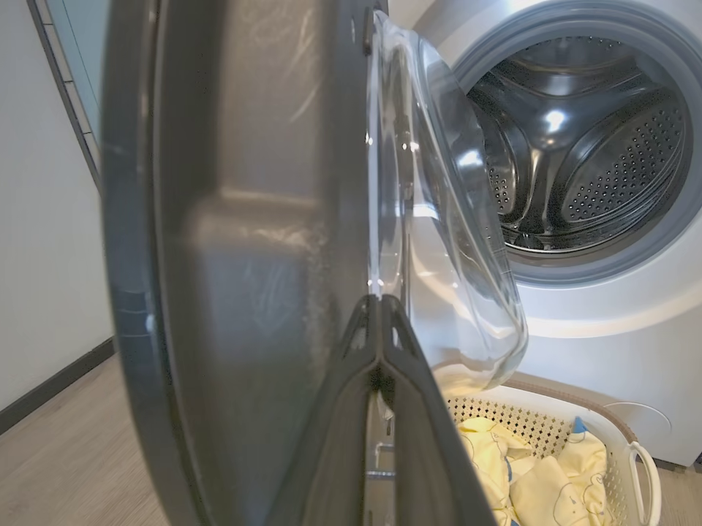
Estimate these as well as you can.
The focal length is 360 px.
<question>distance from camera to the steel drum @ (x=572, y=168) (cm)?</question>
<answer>40.9 centimetres.</answer>
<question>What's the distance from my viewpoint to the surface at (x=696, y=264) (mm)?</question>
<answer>385 millimetres.</answer>
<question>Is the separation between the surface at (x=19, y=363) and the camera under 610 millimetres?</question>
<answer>No.</answer>
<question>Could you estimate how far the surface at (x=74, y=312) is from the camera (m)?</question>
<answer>0.895 metres.</answer>
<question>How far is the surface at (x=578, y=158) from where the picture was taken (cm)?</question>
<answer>40.2 centimetres.</answer>
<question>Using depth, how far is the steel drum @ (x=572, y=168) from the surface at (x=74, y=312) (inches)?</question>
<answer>42.3 inches.</answer>
